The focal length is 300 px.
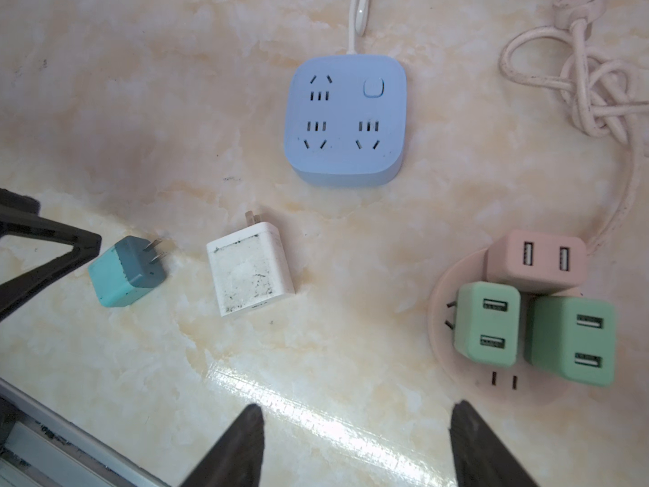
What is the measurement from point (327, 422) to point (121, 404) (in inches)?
7.10

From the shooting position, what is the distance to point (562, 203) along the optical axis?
0.22 m

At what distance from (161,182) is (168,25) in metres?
0.16

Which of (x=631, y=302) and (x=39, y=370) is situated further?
(x=39, y=370)

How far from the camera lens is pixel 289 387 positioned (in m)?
0.25

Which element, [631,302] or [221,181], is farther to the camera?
[221,181]

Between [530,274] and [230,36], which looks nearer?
[530,274]

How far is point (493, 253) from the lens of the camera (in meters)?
0.18

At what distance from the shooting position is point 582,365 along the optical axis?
0.14 meters

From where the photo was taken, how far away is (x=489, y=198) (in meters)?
0.23

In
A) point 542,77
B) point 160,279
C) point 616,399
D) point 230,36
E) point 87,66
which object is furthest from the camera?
point 87,66

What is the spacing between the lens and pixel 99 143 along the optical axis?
13.13 inches

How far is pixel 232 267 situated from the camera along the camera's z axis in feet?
0.79

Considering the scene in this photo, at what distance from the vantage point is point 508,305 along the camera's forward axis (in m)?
0.15

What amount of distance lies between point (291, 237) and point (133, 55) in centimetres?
26.1

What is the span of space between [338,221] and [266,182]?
2.97 inches

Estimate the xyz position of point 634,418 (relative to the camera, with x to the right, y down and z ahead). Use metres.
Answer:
(0.214, 0.112, 0.187)

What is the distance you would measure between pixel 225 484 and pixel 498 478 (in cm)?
6.1

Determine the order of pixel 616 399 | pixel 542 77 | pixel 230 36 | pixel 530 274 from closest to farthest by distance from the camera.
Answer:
1. pixel 530 274
2. pixel 616 399
3. pixel 542 77
4. pixel 230 36

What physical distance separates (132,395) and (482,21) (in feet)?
1.43

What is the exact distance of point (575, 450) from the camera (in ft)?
0.63

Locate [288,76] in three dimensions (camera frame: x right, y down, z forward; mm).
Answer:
(-33, -149, 298)

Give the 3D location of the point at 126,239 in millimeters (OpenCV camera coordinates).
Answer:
(-165, -3, 275)
